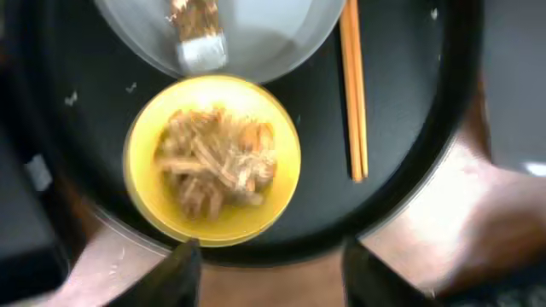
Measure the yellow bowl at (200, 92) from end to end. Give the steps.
Real size ≈ 12.7 cm
Edges: (124, 161), (300, 161)
Size in the image = 300 - 124 = 176 px
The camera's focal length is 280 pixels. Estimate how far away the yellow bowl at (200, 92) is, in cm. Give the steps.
Distance from the camera = focal length * real size / size in the image = 280 * 12.7 / 176 = 20.2 cm
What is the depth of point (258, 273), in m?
0.280
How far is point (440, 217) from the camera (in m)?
0.296
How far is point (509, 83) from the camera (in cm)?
23.8
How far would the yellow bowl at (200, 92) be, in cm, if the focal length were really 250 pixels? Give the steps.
Distance from the camera = focal length * real size / size in the image = 250 * 12.7 / 176 = 18.0 cm
